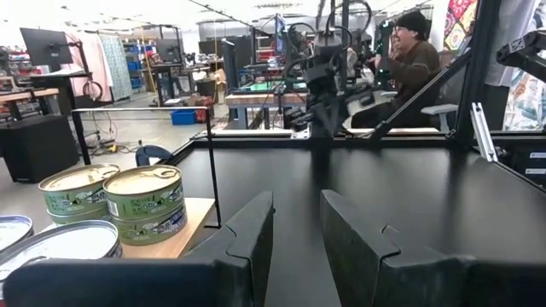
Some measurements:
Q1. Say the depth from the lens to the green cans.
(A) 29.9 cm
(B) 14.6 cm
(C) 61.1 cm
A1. A

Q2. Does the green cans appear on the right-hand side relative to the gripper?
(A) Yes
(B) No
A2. B

